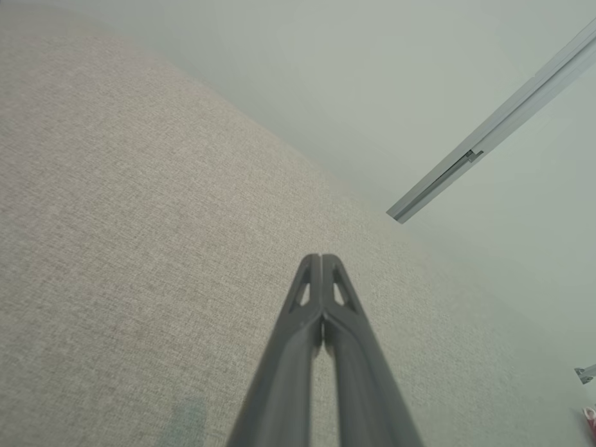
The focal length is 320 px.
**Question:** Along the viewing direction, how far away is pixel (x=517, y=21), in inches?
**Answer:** 23.1 in.

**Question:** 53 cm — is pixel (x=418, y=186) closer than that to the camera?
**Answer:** No.

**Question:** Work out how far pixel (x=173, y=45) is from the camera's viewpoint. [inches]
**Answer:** 28.0 in.

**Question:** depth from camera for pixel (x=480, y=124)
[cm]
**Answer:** 70.4 cm.

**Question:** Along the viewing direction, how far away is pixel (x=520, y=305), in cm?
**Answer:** 94.8 cm.

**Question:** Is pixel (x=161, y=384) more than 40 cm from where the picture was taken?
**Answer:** No.

